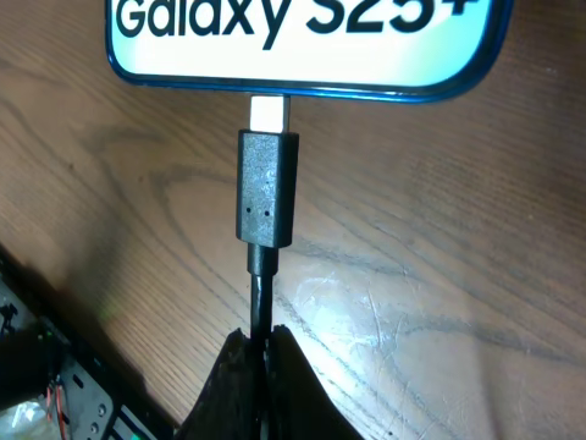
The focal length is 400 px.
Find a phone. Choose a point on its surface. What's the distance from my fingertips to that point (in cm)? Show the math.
Where the fingertips would meet: at (248, 363), depth ≈ 9.5 cm
Phone: at (403, 50), depth ≈ 5.8 cm
Ahead = object depth − fingertip depth = 5.8 − 9.5 = -3.7 cm
Right of the fingertips ≈ 2.3 cm
Down from the fingertips ≈ -5.9 cm
Straight-line distance = √(ahead² + right² + down²) = √((-3.7)² + 2.3² + (-5.9)²) = 7.3 cm
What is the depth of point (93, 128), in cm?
37.5
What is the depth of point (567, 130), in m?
0.197
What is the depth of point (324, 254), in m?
0.260
